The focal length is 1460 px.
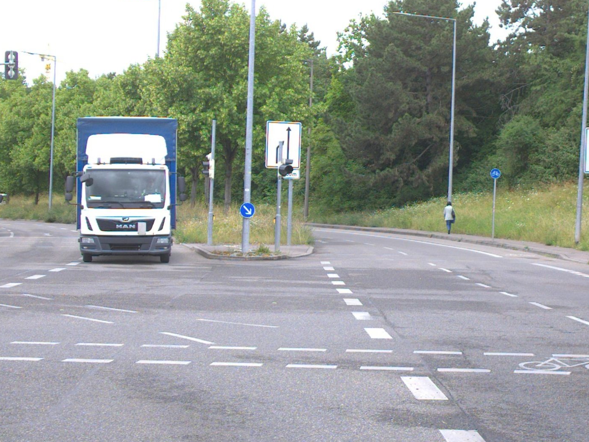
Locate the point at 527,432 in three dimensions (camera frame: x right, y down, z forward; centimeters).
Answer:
(155, 139, 967)

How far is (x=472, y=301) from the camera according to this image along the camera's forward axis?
2402cm

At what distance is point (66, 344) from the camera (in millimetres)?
15300

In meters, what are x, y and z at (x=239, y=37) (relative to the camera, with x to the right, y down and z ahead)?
(-2.22, -7.40, 59.04)

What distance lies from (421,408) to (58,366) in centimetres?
393

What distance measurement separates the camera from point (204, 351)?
1476cm

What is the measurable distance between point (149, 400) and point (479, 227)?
62.3 m

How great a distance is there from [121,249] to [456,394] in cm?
2570

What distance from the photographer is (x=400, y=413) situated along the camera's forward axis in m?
10.5

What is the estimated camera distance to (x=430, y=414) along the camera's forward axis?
10.5 m

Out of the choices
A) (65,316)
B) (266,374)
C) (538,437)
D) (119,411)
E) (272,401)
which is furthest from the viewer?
(65,316)

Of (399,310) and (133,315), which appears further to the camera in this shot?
(399,310)

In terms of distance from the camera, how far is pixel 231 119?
58218 mm

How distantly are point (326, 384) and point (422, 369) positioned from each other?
1.59 metres

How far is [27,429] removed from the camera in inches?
372

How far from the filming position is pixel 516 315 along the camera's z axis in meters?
20.9

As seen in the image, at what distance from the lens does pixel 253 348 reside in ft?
49.8

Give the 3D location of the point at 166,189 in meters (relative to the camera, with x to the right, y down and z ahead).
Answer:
(-3.28, -0.81, 37.43)

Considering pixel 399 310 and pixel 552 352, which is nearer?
pixel 552 352

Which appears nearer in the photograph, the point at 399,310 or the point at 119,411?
the point at 119,411

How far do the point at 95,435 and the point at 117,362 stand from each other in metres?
4.30

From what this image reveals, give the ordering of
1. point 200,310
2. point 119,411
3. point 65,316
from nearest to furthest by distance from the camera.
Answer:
point 119,411 < point 65,316 < point 200,310

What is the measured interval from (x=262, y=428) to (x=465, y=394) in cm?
245
